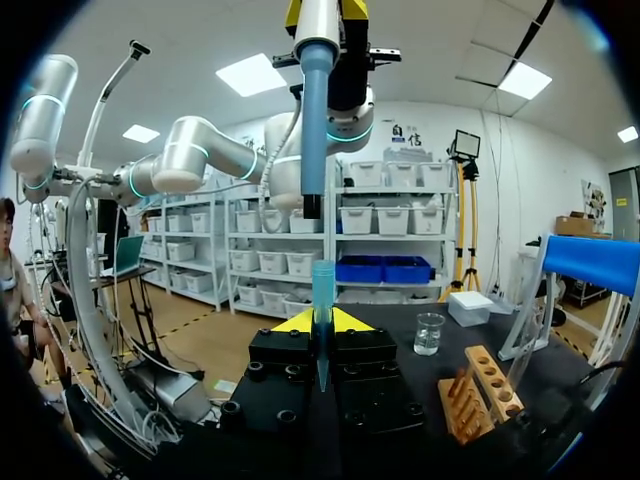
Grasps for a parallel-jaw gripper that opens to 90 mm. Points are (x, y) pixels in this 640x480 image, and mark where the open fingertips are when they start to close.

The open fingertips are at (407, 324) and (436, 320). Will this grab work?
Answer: No

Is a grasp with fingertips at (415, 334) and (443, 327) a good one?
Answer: Yes

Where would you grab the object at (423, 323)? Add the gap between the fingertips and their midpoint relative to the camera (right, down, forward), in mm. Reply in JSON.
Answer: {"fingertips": [[410, 328], [446, 332]], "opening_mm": 86, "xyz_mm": [231, 215, 391]}

